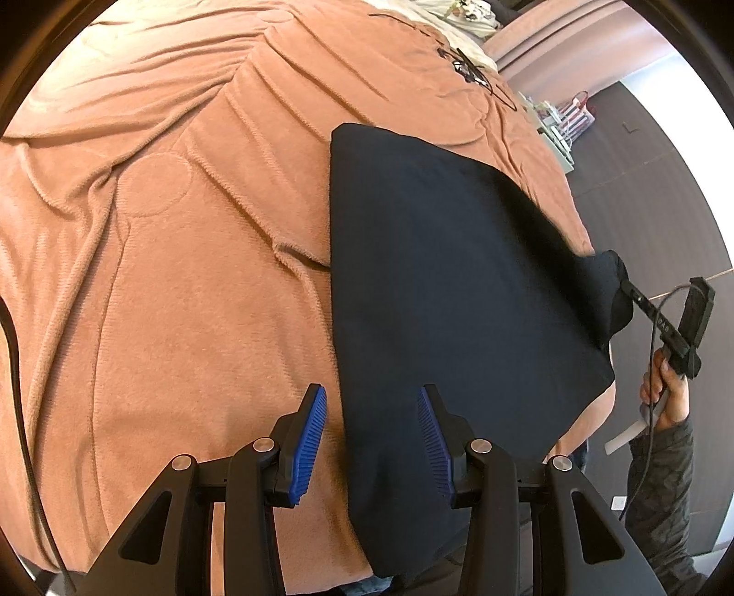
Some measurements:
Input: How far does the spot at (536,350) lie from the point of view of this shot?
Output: About 9.4 inches
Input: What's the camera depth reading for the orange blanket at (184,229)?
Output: About 4.9 inches
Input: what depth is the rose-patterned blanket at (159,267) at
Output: No rose-patterned blanket visible
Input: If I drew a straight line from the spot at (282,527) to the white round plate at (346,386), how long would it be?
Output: Not found
